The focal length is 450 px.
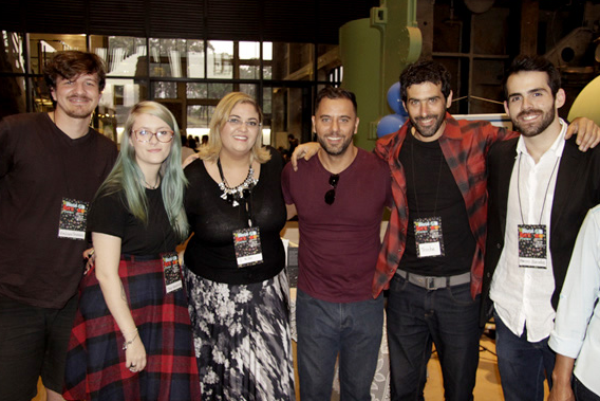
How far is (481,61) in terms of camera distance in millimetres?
6130

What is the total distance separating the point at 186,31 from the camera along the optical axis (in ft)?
25.9

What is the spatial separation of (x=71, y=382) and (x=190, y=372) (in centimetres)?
46

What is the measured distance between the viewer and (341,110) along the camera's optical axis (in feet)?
6.76

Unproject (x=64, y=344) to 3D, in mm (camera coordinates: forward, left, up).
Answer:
(2063, 1084, -663)

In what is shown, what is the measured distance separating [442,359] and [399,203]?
0.76 meters

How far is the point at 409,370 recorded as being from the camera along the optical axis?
2.17m

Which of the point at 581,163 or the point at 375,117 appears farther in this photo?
the point at 375,117

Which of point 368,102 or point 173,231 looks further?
point 368,102

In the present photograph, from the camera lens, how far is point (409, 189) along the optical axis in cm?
209

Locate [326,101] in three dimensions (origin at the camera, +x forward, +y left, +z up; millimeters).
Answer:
(2093, -125, 462)

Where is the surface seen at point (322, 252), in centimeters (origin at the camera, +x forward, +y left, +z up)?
(206, -10, -24)

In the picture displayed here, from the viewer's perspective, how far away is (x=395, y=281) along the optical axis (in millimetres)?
2152

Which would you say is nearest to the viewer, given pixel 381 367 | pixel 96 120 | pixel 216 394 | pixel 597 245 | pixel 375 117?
pixel 597 245

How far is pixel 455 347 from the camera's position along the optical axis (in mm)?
2055

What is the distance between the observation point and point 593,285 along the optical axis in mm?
1441

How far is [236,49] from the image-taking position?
8132 mm

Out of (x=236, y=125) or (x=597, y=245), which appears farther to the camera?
(x=236, y=125)

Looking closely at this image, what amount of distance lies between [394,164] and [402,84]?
384 millimetres

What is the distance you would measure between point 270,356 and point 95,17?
24.8 feet

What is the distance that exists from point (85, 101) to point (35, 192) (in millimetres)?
462

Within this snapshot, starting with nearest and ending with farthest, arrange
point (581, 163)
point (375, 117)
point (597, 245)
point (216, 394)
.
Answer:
point (597, 245) → point (581, 163) → point (216, 394) → point (375, 117)

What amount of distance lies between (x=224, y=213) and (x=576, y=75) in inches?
220
